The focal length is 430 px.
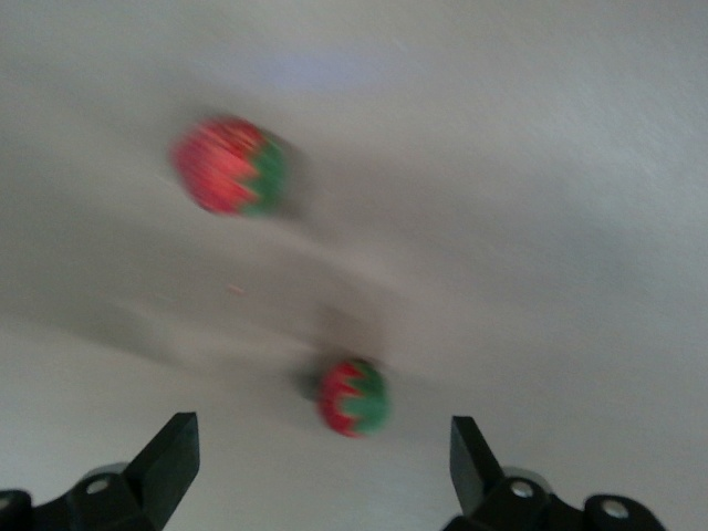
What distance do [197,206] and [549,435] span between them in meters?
0.203

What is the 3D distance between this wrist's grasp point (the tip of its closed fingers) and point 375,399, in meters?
0.032

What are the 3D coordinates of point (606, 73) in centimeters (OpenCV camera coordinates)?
(8.6, -6.7, 14.7)

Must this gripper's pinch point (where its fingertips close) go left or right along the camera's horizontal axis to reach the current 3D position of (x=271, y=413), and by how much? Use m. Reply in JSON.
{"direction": "left", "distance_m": 0.032}

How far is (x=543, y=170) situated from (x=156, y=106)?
144 mm

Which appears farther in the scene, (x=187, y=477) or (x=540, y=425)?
(x=540, y=425)

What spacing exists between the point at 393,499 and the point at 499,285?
0.142 meters

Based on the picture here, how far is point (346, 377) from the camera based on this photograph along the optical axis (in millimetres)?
189

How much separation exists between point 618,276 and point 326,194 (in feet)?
0.420

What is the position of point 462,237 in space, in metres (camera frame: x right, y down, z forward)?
(0.043, -0.012, 0.173)

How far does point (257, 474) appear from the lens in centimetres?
23.1

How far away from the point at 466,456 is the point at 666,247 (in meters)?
0.125

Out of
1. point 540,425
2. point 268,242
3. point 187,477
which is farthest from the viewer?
point 540,425

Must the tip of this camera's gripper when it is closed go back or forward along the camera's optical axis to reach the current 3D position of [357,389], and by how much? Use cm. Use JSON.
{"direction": "forward", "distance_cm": 2.3}

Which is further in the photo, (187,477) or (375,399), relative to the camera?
(375,399)

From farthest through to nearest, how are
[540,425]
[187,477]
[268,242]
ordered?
[540,425] > [268,242] > [187,477]

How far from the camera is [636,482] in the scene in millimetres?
236

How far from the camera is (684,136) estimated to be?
0.512ft

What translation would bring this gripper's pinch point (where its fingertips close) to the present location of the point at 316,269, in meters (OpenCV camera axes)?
(-0.006, -0.059, 0.015)

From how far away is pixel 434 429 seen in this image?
218 mm

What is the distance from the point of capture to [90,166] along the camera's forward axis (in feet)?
0.524

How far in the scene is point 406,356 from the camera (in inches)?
7.81

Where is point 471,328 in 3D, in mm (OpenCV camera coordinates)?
(51, 27, 192)

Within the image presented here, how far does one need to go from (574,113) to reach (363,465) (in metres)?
0.193

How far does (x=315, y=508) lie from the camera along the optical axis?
244 mm

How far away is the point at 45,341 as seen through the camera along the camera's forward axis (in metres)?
0.193

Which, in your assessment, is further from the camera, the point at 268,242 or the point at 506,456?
the point at 506,456
